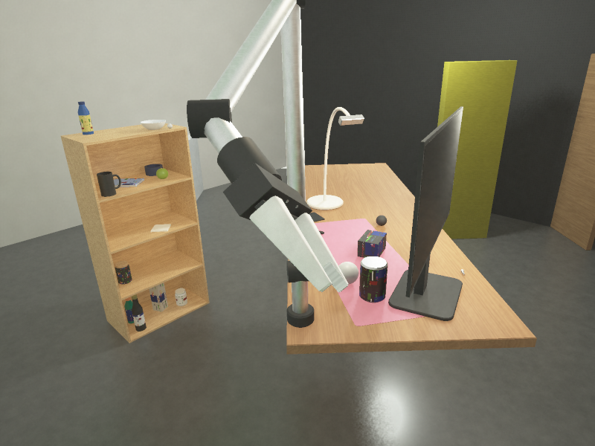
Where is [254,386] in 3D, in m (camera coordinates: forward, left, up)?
(1.995, 0.212, -0.809)

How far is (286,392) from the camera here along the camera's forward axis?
1.950 meters

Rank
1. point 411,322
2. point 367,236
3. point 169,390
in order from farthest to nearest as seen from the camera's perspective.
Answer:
point 169,390 → point 367,236 → point 411,322

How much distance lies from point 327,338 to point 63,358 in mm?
1896

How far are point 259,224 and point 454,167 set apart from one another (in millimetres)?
923

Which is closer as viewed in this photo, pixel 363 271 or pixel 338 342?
pixel 338 342

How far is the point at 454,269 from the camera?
1.269m

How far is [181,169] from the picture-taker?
2.392 m

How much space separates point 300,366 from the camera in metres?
2.110

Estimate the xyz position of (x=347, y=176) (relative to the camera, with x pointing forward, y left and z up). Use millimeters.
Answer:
(2251, -281, 260)

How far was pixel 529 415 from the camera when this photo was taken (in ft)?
5.896

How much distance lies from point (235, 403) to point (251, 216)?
1691 mm

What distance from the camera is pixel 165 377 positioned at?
206.6 cm

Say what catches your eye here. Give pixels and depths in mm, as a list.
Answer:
- monitor [428, 226]: 944 mm
- box [371, 244]: 1322 mm
- ball [349, 271]: 1166 mm
- can [372, 279]: 1077 mm

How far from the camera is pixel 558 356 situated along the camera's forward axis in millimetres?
2133

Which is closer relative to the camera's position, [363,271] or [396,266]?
[363,271]

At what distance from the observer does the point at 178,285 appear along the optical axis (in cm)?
284.1

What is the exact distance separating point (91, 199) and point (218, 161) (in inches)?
68.61
